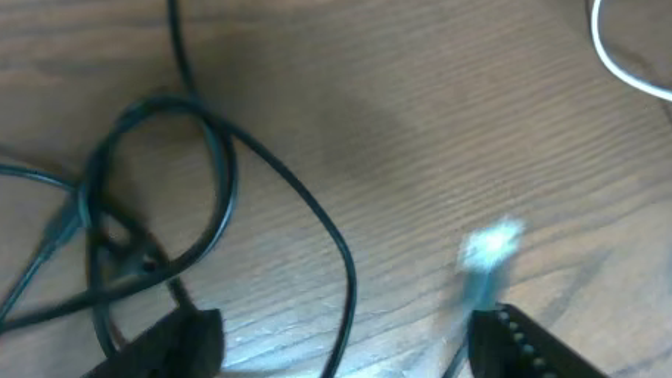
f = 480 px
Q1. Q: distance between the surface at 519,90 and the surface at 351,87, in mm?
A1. 97 mm

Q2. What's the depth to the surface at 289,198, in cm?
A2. About 23.5 cm from the camera.

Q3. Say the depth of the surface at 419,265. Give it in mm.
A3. 244 mm, roughly.

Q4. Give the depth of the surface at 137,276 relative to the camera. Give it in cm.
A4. Looks like 21.9 cm.

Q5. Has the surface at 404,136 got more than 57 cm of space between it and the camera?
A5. Nope

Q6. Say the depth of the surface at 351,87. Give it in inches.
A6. The surface at 351,87 sits about 9.7 in away.

